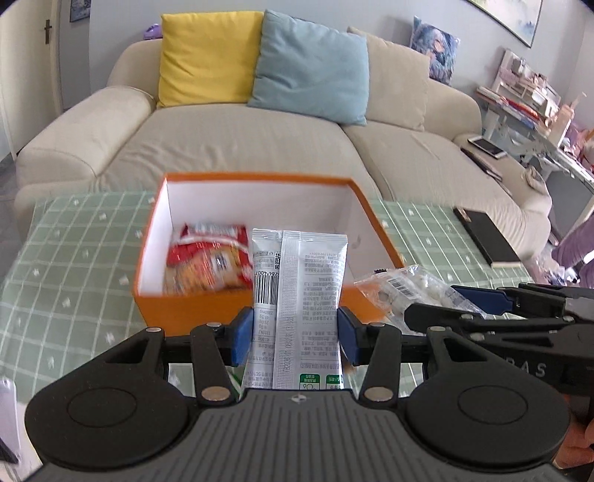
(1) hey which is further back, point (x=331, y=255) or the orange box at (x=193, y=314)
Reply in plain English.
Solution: Of point (x=331, y=255) and the orange box at (x=193, y=314), the more remote from the camera is the orange box at (x=193, y=314).
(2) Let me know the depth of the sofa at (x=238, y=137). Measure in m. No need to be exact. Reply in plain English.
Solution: From the lens, the sofa at (x=238, y=137) is about 0.71 m away.
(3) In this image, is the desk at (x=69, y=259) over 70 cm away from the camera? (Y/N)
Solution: N.
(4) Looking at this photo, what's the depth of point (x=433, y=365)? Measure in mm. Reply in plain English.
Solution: Measured from the camera, point (x=433, y=365) is 72 mm away.
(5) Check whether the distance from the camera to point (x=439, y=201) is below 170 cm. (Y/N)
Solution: Y.
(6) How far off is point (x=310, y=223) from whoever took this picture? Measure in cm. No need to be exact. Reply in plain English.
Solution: From where the picture was taken, point (x=310, y=223) is about 49 cm away.
